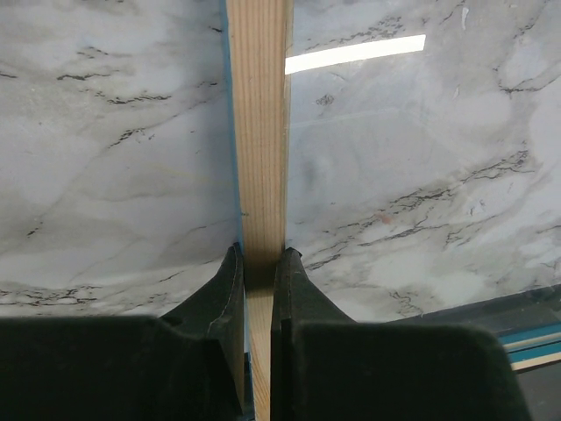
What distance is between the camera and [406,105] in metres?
0.125

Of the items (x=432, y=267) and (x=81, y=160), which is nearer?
(x=81, y=160)

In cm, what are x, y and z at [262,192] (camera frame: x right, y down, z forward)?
(-0.7, -0.8, 11.9)

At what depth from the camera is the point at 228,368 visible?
0.238 ft

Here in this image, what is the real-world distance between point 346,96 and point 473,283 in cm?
16.2

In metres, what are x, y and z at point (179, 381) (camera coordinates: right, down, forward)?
(-0.015, 0.024, 0.050)

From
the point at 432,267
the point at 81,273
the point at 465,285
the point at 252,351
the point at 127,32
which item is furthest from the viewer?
the point at 465,285

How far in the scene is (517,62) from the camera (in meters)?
0.124

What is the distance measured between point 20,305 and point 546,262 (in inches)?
11.47

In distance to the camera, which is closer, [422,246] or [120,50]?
[120,50]

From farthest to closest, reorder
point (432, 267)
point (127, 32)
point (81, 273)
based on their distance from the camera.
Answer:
1. point (432, 267)
2. point (81, 273)
3. point (127, 32)

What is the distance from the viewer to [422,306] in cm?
21.8

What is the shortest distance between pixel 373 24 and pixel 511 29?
51 millimetres

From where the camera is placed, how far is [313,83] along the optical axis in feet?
0.368

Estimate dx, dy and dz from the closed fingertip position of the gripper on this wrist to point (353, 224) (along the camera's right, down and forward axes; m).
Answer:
(0.039, -0.014, 0.009)

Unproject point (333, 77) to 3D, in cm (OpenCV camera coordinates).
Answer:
(1.7, -4.5, 11.3)

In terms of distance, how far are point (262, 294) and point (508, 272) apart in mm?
169

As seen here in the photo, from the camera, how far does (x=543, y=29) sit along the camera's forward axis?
11.8 cm

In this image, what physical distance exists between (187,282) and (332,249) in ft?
0.228

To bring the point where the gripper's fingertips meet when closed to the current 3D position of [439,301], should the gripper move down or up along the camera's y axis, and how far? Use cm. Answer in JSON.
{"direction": "down", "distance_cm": 3.7}

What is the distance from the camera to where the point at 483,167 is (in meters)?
0.154

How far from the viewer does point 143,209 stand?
12.7cm

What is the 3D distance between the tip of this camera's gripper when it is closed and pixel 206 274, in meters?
0.031

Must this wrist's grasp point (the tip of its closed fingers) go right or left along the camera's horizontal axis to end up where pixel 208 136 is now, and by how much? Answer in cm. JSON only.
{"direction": "left", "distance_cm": 1.9}

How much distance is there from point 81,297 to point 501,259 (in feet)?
0.742

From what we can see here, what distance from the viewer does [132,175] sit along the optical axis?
0.118m

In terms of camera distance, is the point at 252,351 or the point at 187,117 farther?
the point at 252,351
